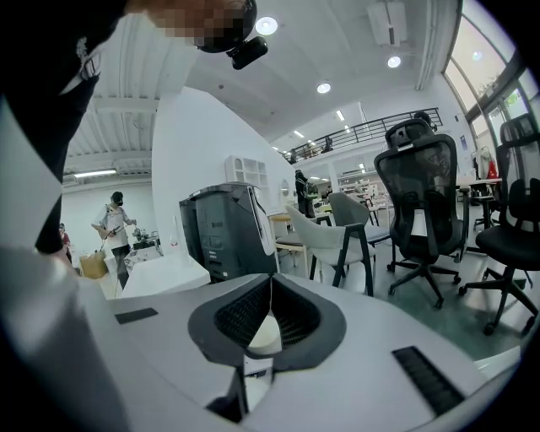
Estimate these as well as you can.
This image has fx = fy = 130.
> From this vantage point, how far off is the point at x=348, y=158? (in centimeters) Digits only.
460.8
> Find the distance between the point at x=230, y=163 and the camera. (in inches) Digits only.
96.5
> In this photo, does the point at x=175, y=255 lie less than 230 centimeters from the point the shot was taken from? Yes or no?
yes
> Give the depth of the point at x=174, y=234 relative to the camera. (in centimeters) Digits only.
109.4
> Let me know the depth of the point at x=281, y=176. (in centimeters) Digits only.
397.4
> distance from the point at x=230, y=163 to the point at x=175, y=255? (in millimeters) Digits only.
2048
